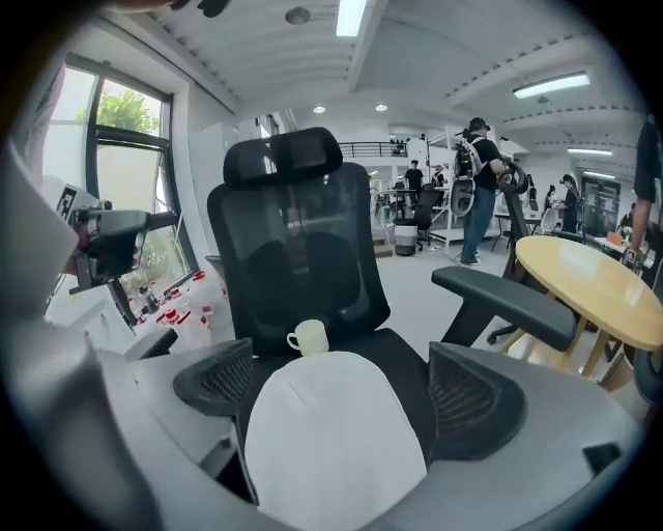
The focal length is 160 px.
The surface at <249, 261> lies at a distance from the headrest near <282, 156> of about 32 cm.
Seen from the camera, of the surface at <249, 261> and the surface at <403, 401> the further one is the surface at <249, 261>.
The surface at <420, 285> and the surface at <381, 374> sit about 139 cm from each other.
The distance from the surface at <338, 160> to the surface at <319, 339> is 52 cm.
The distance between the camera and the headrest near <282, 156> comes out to 39 cm.
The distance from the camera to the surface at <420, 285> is 147 cm.
